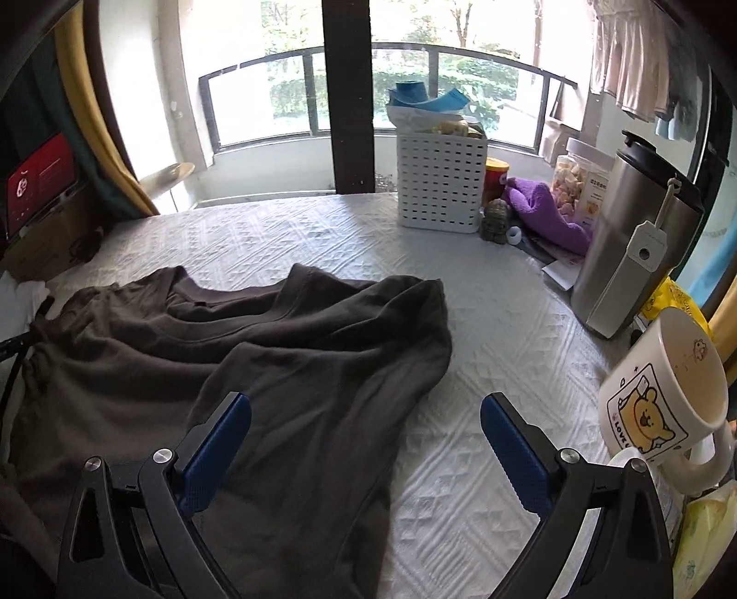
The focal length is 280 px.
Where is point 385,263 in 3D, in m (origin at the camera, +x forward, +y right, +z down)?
(0.274, 0.018, -0.050)

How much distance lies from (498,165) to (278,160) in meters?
1.73

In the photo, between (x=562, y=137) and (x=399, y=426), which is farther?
(x=562, y=137)

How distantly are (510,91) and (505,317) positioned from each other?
1.94 metres

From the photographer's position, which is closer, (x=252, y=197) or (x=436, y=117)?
(x=436, y=117)

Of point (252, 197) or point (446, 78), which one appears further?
point (252, 197)

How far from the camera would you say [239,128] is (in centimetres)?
155.3

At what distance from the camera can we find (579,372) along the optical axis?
0.17 meters

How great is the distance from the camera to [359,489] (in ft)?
0.42

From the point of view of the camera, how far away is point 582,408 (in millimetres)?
155

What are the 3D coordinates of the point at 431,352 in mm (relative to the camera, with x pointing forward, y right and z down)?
(185, 44, 25)

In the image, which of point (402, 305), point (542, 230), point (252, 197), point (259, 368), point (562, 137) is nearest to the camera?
point (259, 368)

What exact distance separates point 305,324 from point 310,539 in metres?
0.14

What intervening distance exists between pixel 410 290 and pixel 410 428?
0.10 m

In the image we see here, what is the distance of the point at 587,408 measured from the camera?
15.3cm

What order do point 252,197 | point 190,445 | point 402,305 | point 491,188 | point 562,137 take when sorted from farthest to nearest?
point 252,197 → point 562,137 → point 491,188 → point 402,305 → point 190,445

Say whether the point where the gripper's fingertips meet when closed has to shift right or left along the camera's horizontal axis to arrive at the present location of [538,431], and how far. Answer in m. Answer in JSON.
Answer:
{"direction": "right", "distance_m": 0.057}

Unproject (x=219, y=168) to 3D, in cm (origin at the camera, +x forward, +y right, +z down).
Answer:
(163.4, -105.6, -104.8)

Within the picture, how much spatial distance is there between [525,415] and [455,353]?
6.9cm

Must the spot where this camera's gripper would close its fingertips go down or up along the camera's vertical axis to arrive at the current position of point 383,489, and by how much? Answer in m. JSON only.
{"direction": "down", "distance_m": 0.057}

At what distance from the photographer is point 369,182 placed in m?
0.42

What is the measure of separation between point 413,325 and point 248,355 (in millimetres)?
114

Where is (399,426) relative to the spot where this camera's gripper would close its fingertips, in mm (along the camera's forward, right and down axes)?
(21, 18, 26)

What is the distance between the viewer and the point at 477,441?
0.15 metres

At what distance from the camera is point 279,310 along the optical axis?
0.23 metres

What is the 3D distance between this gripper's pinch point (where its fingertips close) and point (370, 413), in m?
0.03

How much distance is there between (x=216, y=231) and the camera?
350mm
